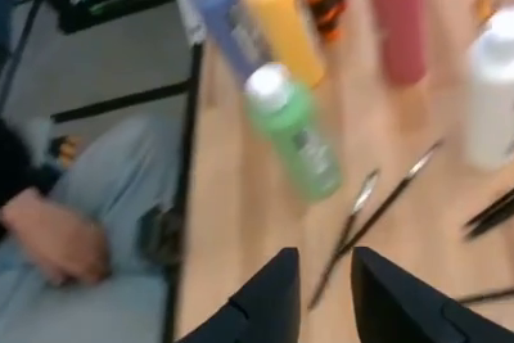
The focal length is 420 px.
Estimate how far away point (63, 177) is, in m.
0.697
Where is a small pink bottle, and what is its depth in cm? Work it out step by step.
Position in the image: (395, 35)
Endpoints: (379, 28), (426, 24)
Apparent size = √((426 − 379)² + (28 − 24)²) = 47 px
True size ≈ 4.6 cm
Distance = focal length × true size ÷ apparent size = 420 × 4.6 ÷ 47 = 41.1 cm
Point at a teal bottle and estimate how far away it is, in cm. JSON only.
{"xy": [278, 96], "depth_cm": 31.0}
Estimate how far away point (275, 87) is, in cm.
30.5
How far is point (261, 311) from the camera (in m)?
0.070
